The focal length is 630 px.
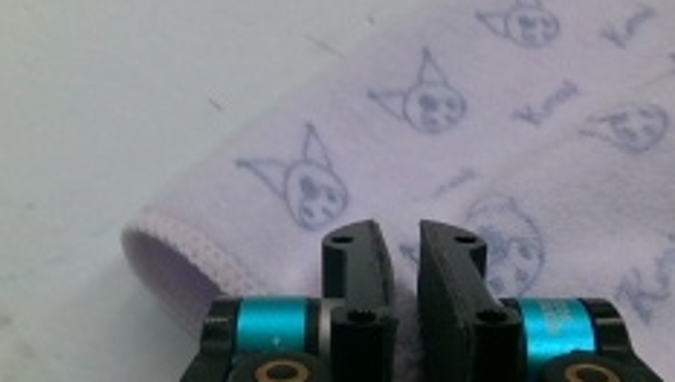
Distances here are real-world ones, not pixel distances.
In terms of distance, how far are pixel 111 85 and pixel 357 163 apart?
8.0 centimetres

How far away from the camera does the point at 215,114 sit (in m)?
0.189

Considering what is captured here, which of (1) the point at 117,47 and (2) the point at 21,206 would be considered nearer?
(2) the point at 21,206

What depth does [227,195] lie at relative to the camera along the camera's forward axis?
0.461 ft

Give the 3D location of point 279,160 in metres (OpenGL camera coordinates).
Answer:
(-0.015, 0.007, -0.161)

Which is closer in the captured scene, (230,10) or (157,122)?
(157,122)

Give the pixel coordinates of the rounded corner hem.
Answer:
(163, 264)

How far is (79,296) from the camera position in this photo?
0.489ft

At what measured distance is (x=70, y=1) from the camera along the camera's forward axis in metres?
0.215

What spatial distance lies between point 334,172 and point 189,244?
57 millimetres

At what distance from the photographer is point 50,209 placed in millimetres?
163

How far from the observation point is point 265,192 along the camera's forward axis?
14.8cm

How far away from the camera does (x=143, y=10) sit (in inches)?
8.47

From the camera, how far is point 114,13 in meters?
0.213

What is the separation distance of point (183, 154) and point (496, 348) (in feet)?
0.402

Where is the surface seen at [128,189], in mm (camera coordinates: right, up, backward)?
(-56, 0, -169)
